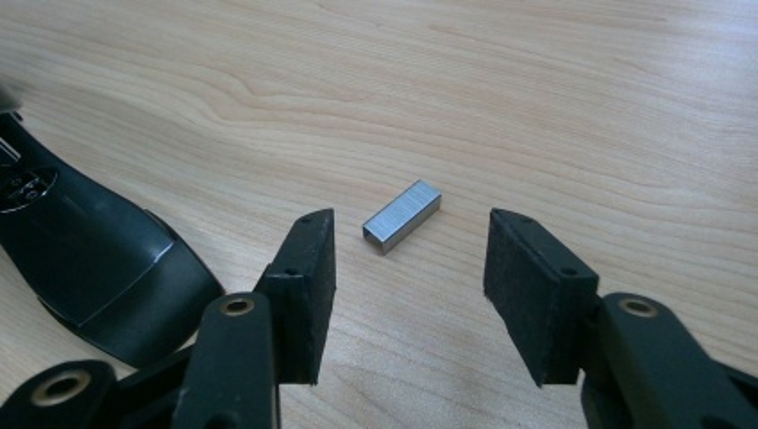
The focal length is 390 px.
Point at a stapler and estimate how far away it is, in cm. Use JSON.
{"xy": [79, 260], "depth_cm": 15.0}
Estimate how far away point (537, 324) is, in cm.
7.6
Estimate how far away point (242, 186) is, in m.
0.188
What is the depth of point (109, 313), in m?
0.136
